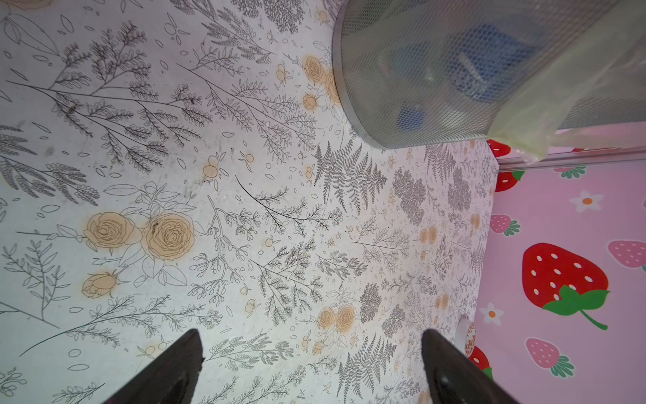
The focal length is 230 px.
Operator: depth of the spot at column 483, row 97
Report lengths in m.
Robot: About 0.205 metres
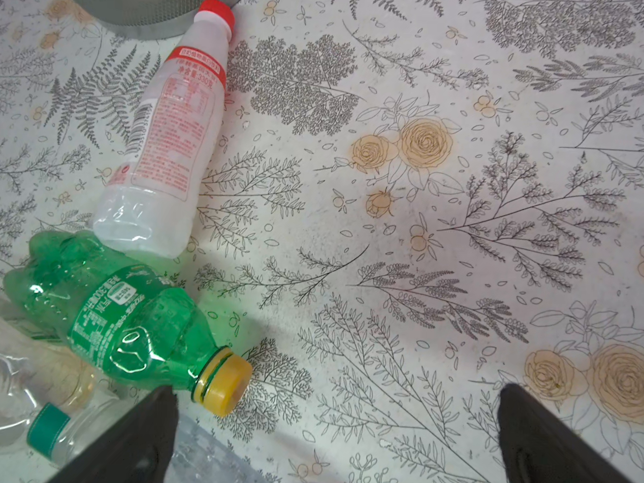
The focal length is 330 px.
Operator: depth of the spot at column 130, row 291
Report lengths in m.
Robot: About 0.200 metres
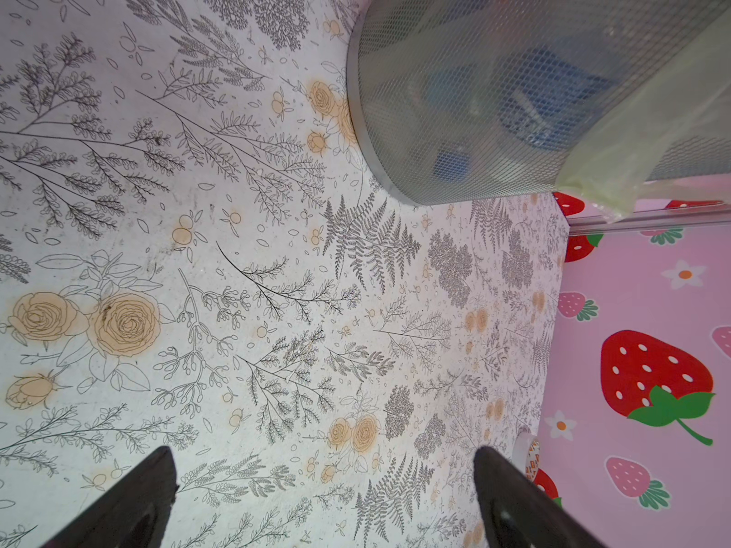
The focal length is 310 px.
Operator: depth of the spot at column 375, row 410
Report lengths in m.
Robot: About 0.355 metres
